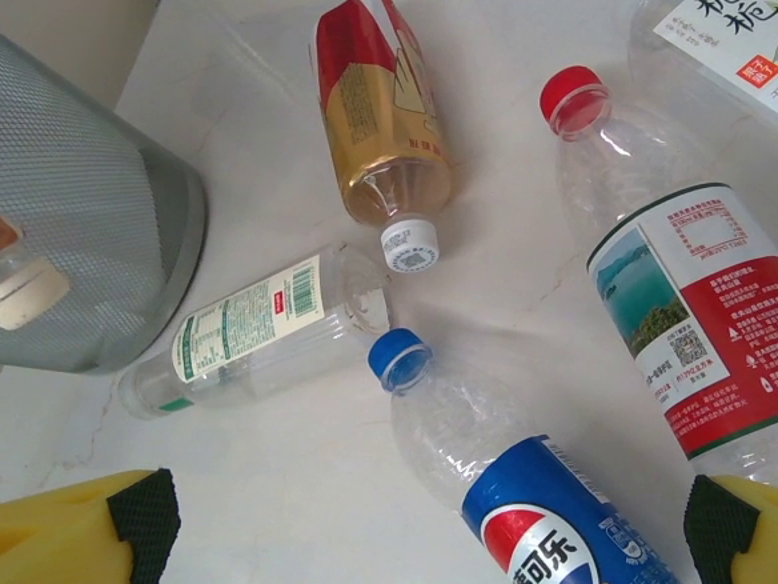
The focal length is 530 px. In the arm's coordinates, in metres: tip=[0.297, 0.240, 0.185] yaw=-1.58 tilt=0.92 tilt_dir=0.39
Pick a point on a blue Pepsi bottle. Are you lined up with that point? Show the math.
Blue Pepsi bottle: pixel (572, 554)
Going straight down, the gripper lands at: (573, 504)
Offset right in the picture ≈ -0.001 m
Offset up in the picture ≈ -0.016 m
Picture right, in the arm's axes = (cos(yaw), sin(yaw)) = (cos(-1.58), sin(-1.58)) = (-0.009, -1.000)
Picture up, in the arm's axes = (-sin(yaw), cos(yaw)) = (1.000, -0.009)
Move = offset right × picture right + offset up × picture up = -0.001 × (-0.009, -1.000) + (-0.016) × (1.000, -0.009) = (-0.016, 0.001) m
Goal = tip + move = (0.297, 0.240) + (-0.016, 0.001) = (0.281, 0.241) m
Distance to move = √((-0.016)² + 0.001²) = 0.016 m
Lined up (within 0.02 m)? 0.016 < 0.02, so yes
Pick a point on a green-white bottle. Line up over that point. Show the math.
Green-white bottle: pixel (255, 332)
Going straight down, the gripper lands at: (573, 504)
Offset right in the picture ≈ -0.160 m
Offset up in the picture ≈ 0.088 m
Picture right, in the arm's axes = (cos(yaw), sin(yaw)) = (cos(-1.58), sin(-1.58)) = (-0.009, -1.000)
Picture up, in the arm's axes = (-sin(yaw), cos(yaw)) = (1.000, -0.009)
Move = offset right × picture right + offset up × picture up = -0.160 × (-0.009, -1.000) + 0.088 × (1.000, -0.009) = (0.089, 0.159) m
Goal = tip + move = (0.297, 0.240) + (0.089, 0.159) = (0.386, 0.399) m
Distance to move = √(0.089² + 0.159²) = 0.182 m
Lined up before moving (within 0.02 m)? 0.182 ≥ 0.02, so no
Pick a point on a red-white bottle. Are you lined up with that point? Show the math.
Red-white bottle: pixel (708, 324)
Going straight down, the gripper lands at: (573, 504)
Offset right in the picture ≈ 0.053 m
Offset up in the picture ≈ 0.059 m
Picture right, in the arm's axes = (cos(yaw), sin(yaw)) = (cos(-1.58), sin(-1.58)) = (-0.009, -1.000)
Picture up, in the arm's axes = (-sin(yaw), cos(yaw)) = (1.000, -0.009)
Move = offset right × picture right + offset up × picture up = 0.053 × (-0.009, -1.000) + 0.059 × (1.000, -0.009) = (0.059, -0.054) m
Goal = tip + move = (0.297, 0.240) + (0.059, -0.054) = (0.356, 0.186) m
Distance to move = √(0.059² + (-0.054)²) = 0.080 m
Lined up (within 0.02 m)? 0.080 ≥ 0.02, so no
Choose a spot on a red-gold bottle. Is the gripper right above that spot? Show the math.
Red-gold bottle: pixel (380, 112)
Going straight down, the gripper lands at: (573, 504)
Offset right in the picture ≈ -0.085 m
Offset up in the picture ≈ 0.204 m
Picture right, in the arm's axes = (cos(yaw), sin(yaw)) = (cos(-1.58), sin(-1.58)) = (-0.009, -1.000)
Picture up, in the arm's axes = (-sin(yaw), cos(yaw)) = (1.000, -0.009)
Move = offset right × picture right + offset up × picture up = -0.085 × (-0.009, -1.000) + 0.204 × (1.000, -0.009) = (0.205, 0.083) m
Goal = tip + move = (0.297, 0.240) + (0.205, 0.083) = (0.502, 0.323) m
Distance to move = √(0.205² + 0.083²) = 0.221 m
Lined up (within 0.02 m)? 0.221 ≥ 0.02, so no
